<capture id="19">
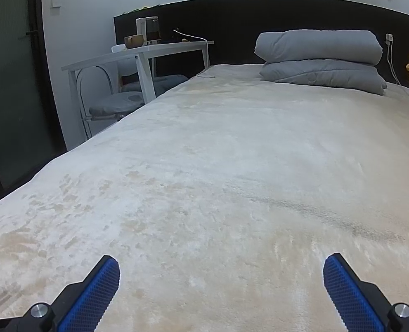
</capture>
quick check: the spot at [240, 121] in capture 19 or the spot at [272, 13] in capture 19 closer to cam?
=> the spot at [240, 121] in capture 19
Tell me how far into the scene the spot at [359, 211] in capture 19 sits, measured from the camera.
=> 11.9 inches
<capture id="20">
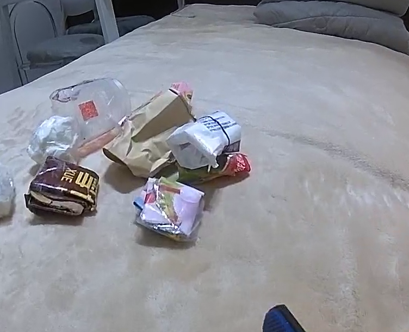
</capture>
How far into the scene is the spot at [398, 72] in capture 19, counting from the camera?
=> 55.2 inches
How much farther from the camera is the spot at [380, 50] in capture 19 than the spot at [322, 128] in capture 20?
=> 21.4 inches
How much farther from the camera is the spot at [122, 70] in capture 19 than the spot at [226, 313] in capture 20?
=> 66.0 inches
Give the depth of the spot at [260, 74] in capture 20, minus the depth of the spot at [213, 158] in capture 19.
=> 4.6 inches
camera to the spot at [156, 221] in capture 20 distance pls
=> 9.5 inches
